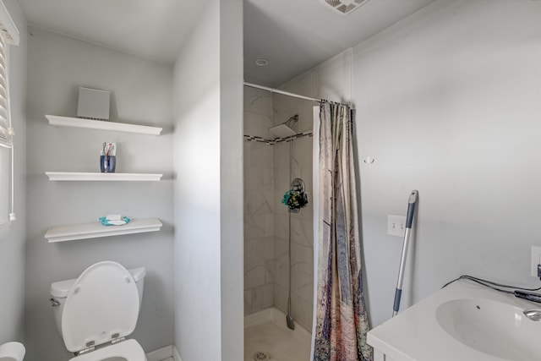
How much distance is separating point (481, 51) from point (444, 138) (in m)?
0.43

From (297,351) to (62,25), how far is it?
294cm

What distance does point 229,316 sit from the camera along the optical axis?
49.5 inches

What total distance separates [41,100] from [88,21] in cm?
60

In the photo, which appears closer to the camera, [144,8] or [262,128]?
[144,8]

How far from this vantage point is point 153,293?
1951 millimetres

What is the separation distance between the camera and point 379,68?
5.38 feet

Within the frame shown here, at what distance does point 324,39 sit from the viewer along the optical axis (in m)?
1.72

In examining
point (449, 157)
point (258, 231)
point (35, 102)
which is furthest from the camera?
point (258, 231)

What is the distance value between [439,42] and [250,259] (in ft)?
7.29

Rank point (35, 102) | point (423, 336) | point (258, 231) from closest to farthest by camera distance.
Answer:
point (423, 336), point (35, 102), point (258, 231)

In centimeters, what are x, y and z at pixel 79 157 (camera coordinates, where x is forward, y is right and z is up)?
(172, -135, 16)

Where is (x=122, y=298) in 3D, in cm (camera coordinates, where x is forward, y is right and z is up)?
(159, -96, -76)

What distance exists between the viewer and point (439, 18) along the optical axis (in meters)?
1.34

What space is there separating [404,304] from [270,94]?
2168mm

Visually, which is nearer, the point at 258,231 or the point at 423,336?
the point at 423,336

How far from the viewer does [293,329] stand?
89.0 inches

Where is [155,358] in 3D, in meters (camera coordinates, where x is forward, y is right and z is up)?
(1.94, -0.91, -1.42)

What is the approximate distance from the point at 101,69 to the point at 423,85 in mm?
2189

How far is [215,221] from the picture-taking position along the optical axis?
4.29 ft

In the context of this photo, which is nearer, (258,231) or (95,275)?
(95,275)

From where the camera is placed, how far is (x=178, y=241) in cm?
191

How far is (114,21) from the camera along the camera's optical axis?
1534 millimetres
